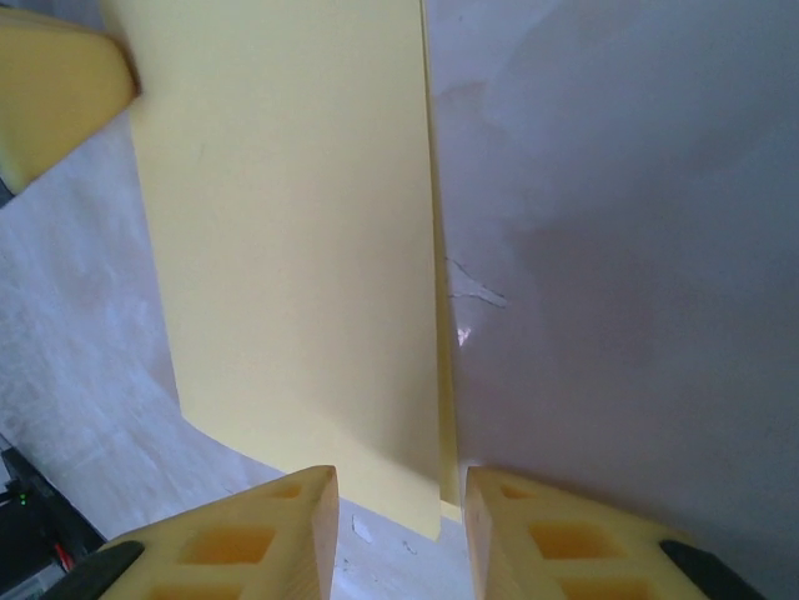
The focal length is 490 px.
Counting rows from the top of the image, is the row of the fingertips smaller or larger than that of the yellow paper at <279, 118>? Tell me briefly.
The row number is larger for the fingertips.
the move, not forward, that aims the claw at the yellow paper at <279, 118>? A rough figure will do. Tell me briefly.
You'd go 2 centimeters left and 6 centimeters up.
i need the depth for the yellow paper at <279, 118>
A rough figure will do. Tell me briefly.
About 10 centimeters.
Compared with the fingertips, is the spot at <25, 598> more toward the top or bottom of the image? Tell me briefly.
The spot at <25, 598> is nearer the bottom of the image than the fingertips.
